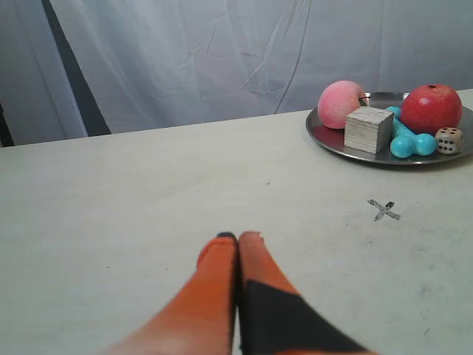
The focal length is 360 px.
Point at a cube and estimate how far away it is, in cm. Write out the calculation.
Pixel: (368, 127)
Opposite edges: (363, 150), (372, 107)
Size in pixels = √((372 − 363)² + (150 − 107)²) = 44 px
Actual size ≈ 6.5 cm
Distance from the camera = focal length × actual size ÷ size in pixels = 360 × 6.5 ÷ 44 = 53.2 cm
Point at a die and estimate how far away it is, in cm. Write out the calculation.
Pixel: (448, 137)
Opposite edges: (448, 127), (448, 154)
Size in pixels = 154 − 127 = 27 px
Actual size ≈ 3.5 cm
Distance from the camera = focal length × actual size ÷ size in pixels = 360 × 3.5 ÷ 27 = 46.7 cm
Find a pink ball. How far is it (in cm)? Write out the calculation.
Pixel: (338, 101)
Opposite edges: (323, 123), (354, 82)
Size in pixels = √((354 − 323)² + (123 − 82)²) = 51 px
Actual size ≈ 7.7 cm
Distance from the camera = focal length × actual size ÷ size in pixels = 360 × 7.7 ÷ 51 = 54.4 cm
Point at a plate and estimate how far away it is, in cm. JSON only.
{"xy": [329, 138], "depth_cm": 55.7}
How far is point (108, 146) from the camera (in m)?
0.630
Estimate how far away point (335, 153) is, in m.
0.529
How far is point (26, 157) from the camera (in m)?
0.626
